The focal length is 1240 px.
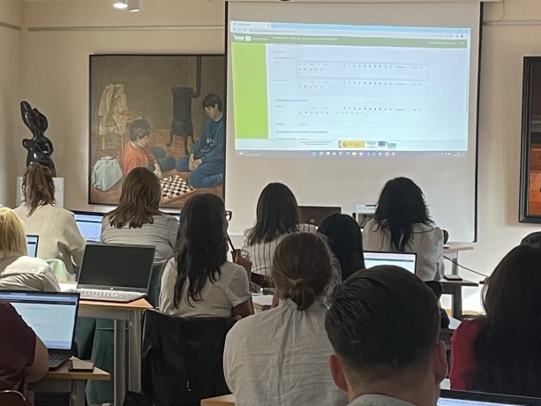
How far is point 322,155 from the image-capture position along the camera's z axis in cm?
1066

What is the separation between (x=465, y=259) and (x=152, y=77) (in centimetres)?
324

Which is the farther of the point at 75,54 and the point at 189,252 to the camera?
the point at 75,54

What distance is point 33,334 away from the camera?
4266 mm

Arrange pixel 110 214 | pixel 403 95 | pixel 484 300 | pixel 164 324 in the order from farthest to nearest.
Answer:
pixel 403 95, pixel 110 214, pixel 164 324, pixel 484 300

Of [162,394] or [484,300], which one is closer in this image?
[484,300]

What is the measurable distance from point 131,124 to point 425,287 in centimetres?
952

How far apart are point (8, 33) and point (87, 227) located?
12.4ft

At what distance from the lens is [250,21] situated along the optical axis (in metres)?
10.6

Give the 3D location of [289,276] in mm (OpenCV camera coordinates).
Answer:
(57, 228, 3828)

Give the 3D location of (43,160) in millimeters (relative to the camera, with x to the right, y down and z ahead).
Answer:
(-1957, -367, 10739)

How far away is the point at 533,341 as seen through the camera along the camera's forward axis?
3145 mm

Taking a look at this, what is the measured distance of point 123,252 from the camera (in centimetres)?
660

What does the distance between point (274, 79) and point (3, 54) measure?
2.52 metres

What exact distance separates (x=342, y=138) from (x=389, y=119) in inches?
16.9

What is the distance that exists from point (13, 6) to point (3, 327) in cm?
768

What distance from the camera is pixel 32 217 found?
719 cm

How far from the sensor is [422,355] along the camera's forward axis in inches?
74.7

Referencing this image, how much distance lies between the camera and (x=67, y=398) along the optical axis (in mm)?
4887

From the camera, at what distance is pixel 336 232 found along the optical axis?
5.85 m

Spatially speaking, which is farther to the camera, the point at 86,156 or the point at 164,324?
the point at 86,156

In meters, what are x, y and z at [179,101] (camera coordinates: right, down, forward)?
(-0.82, -0.90, 11.19)

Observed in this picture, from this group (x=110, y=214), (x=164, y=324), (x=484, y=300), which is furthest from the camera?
(x=110, y=214)
